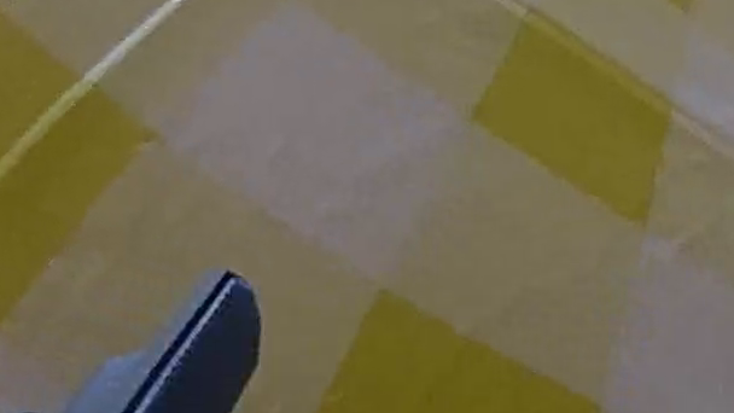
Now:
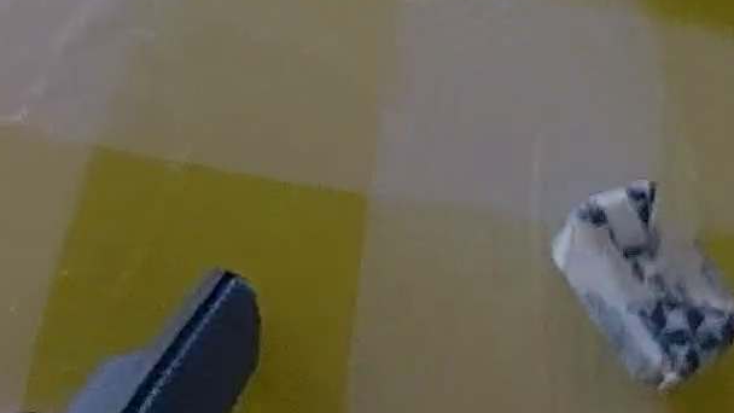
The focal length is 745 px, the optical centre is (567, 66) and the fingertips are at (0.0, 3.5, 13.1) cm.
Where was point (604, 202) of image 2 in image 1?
out of view
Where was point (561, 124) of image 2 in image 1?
out of view
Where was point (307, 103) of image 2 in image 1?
[564, 313]
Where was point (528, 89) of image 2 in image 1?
[718, 354]
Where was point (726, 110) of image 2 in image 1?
out of view
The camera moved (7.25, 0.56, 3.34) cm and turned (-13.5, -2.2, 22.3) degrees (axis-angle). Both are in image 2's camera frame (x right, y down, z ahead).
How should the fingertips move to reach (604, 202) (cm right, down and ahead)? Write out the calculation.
In image 1: out of view, so can't triangulate
Depth: about 13.2 cm
Right of the camera = (x - centre x) * depth / focal length = (604 - 567) * 13.2 / 745 = 0.7 cm
Down from the camera = (y - centre y) * depth / focal length = (202 - 66) * 13.2 / 745 = 2.4 cm
From the fingertips = (right, down, depth) - fingertips = (0.7, 2.4, 13.2) - (0.0, 3.5, 13.1) = (0.7, -1.1, 0.1) cm
If I closed now, would that point be between the fingertips? yes
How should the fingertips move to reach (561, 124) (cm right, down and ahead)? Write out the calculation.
In image 1: out of view, so can't triangulate
Depth: about 15.7 cm
Right of the camera = (x - centre x) * depth / focal length = (561 - 567) * 15.7 / 745 = -0.1 cm
Down from the camera = (y - centre y) * depth / focal length = (124 - 66) * 15.7 / 745 = 1.2 cm
From the fingertips = (right, down, depth) - fingertips = (-0.1, 1.2, 15.7) - (0.0, 3.5, 13.1) = (-0.1, -2.3, 2.6) cm
If I closed now, would that point be between the fingertips? no
